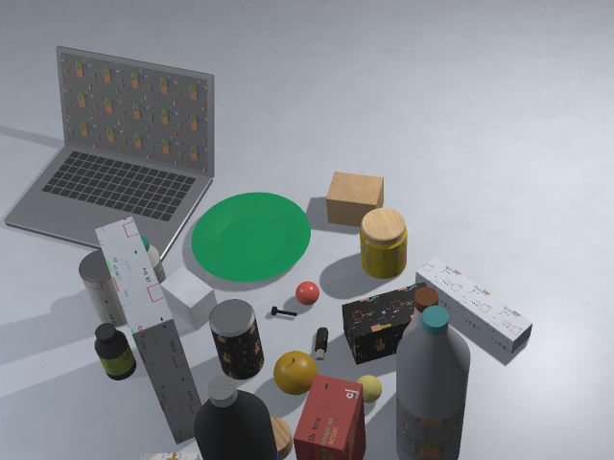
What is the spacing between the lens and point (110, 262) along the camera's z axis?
1.088m

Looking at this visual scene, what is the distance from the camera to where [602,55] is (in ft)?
5.670

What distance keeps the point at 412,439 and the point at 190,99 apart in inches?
28.90

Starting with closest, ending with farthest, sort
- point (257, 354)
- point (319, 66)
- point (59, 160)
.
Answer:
point (257, 354)
point (59, 160)
point (319, 66)

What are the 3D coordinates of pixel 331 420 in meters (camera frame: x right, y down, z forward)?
(0.030, 0.231, 1.028)

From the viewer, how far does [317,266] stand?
1412 mm

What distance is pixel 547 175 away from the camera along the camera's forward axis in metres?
1.511

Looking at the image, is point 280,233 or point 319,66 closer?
point 280,233

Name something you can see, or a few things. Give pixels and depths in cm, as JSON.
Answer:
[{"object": "ball", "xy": [307, 292], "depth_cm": 133.4}, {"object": "box", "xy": [151, 325], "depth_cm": 101.6}, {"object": "jar", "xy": [383, 243], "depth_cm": 131.6}]

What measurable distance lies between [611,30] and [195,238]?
3.278 ft

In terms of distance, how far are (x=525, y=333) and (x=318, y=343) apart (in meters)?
0.312

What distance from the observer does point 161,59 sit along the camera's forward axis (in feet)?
6.014

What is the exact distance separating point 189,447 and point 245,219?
436 mm

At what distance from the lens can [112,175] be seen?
1581mm

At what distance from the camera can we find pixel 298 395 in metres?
1.251

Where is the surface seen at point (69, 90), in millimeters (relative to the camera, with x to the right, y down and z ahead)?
(-443, -261, 1590)

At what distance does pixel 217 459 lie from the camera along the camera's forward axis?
3.092 feet

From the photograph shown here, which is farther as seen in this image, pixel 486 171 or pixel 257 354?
pixel 486 171
